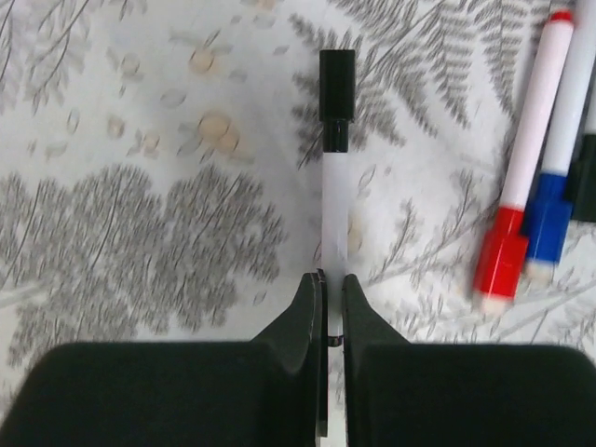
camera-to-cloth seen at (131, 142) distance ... 14.9 centimetres.
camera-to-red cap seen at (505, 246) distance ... 14.4 centimetres.
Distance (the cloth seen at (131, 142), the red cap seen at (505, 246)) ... 14.3 centimetres.
